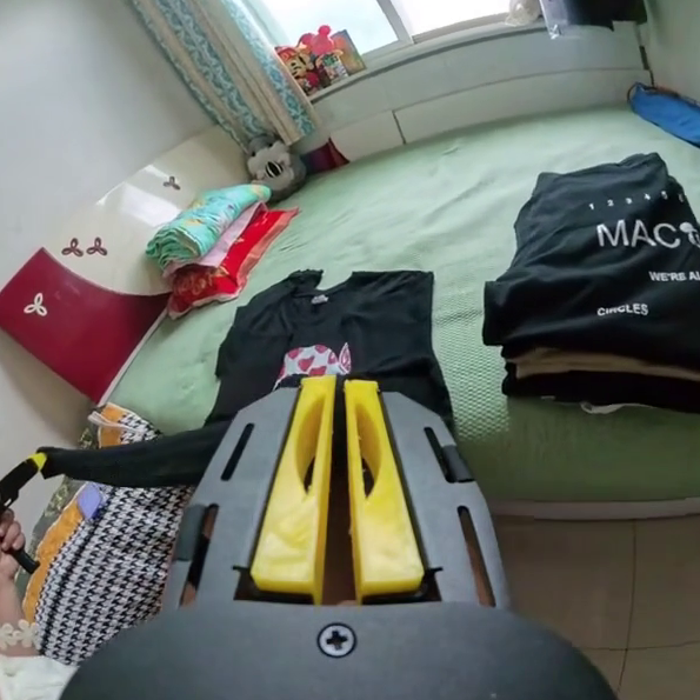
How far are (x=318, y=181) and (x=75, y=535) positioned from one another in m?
1.961

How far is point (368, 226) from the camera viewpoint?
1.004m

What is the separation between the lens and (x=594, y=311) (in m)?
0.298

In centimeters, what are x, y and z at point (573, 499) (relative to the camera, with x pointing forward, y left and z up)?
(35.4, -30.6, -19.3)

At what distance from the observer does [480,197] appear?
0.827 metres

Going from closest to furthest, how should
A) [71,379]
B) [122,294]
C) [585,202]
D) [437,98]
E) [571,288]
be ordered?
[571,288]
[585,202]
[71,379]
[122,294]
[437,98]

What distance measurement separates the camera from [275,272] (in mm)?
1104

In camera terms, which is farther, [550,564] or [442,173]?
[442,173]

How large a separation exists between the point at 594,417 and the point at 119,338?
144.9 centimetres

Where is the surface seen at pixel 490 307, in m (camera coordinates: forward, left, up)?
(0.368, -0.164, 0.053)

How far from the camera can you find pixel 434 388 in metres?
0.478

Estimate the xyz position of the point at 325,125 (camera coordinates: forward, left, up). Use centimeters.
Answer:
(167.7, 14.0, 130.0)

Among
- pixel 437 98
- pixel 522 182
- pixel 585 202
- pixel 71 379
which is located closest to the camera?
pixel 585 202

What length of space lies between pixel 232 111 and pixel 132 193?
85.8 cm

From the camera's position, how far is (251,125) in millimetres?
1700

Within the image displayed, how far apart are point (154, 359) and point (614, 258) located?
128.5cm

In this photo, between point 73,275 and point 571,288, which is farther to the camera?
point 73,275

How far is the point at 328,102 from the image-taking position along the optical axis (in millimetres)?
1575

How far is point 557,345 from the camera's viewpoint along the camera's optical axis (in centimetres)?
31.4

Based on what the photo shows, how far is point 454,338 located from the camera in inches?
20.94

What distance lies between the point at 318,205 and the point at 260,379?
1040 mm

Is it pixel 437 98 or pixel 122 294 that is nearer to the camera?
pixel 122 294

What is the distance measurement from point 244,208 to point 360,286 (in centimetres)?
88.3
